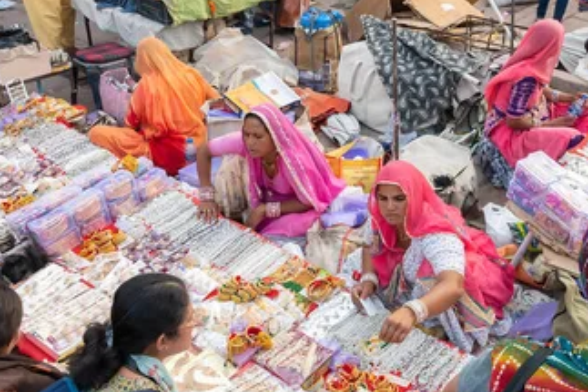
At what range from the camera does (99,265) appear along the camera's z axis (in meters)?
3.53

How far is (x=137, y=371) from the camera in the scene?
6.51ft

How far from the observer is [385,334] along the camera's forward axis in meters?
2.59

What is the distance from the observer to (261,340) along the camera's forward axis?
2974 millimetres

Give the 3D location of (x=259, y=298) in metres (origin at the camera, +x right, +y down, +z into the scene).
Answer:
(-0.15, 0.47, 3.24)

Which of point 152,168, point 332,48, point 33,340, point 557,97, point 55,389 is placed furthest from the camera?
point 332,48

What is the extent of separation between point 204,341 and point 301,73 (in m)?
3.63

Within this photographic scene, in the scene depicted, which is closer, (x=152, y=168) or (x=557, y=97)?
(x=152, y=168)

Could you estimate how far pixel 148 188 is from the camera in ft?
13.2

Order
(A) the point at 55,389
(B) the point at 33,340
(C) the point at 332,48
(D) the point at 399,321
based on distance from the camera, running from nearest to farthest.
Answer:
(A) the point at 55,389 < (D) the point at 399,321 < (B) the point at 33,340 < (C) the point at 332,48

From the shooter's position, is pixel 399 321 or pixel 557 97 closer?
pixel 399 321

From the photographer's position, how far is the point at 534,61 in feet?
14.1

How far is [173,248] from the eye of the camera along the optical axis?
365cm

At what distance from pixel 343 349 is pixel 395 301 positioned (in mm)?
404

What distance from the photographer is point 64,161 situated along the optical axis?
4287 millimetres

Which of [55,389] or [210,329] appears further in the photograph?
[210,329]

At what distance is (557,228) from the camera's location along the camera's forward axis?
3301 mm

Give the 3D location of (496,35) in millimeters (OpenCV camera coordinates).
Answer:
(1949, -1545, 6574)

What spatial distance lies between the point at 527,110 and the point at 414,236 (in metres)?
1.75

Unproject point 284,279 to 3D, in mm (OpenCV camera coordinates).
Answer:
(-39, 405, 3415)

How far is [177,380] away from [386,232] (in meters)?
1.11

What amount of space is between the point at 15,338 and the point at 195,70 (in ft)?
11.8

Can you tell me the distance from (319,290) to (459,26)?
3.93 meters
